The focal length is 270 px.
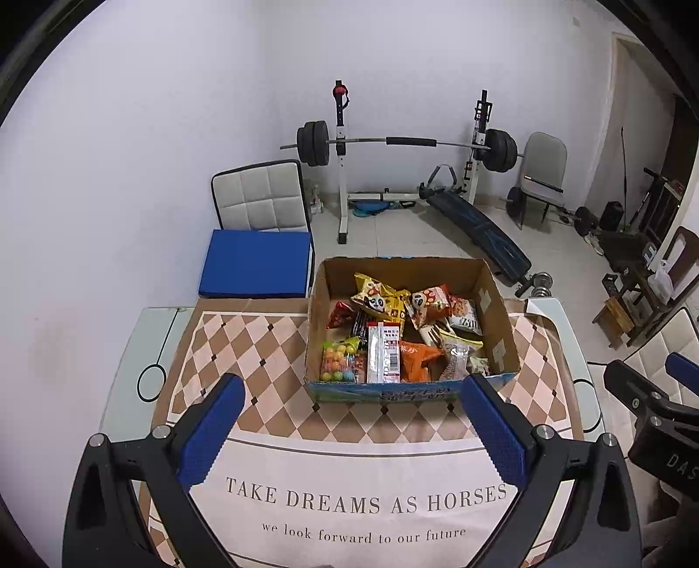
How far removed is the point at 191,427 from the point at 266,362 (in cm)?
45.3

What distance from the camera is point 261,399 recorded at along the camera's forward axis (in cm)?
45.1

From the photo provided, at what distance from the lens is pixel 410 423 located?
16.24 inches

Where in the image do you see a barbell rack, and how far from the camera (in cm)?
[411, 141], 151.2 cm

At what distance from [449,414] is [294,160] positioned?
98.3 centimetres

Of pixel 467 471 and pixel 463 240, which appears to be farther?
pixel 463 240

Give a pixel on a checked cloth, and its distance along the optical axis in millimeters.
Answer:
[262, 350], 519 millimeters

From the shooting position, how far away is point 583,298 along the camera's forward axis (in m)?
1.416

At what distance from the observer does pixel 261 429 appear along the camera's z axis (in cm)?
41.2

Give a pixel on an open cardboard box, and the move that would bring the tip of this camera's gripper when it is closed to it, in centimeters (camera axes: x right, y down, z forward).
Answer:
(496, 319), offset (26.6, 1.0, 31.7)

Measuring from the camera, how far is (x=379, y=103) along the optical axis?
1535 mm

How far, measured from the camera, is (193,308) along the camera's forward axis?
604 mm

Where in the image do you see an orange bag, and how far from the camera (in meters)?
(417, 356), 0.436 meters

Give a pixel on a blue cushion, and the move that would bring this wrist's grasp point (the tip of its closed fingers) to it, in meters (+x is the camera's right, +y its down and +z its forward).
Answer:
(258, 262), offset (-0.362, -0.160, 0.855)

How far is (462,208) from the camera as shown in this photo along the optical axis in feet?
5.822

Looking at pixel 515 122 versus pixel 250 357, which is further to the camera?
pixel 515 122

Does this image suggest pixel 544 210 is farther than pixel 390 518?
Yes

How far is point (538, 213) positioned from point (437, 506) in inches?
105.64

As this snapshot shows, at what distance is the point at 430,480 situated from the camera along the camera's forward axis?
0.343m

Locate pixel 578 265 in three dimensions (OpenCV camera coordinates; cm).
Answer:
(185.6, -24.7, 163.0)

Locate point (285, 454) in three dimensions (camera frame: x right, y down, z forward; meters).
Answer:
(-0.112, 0.266, 0.384)

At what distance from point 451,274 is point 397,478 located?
40.1 cm
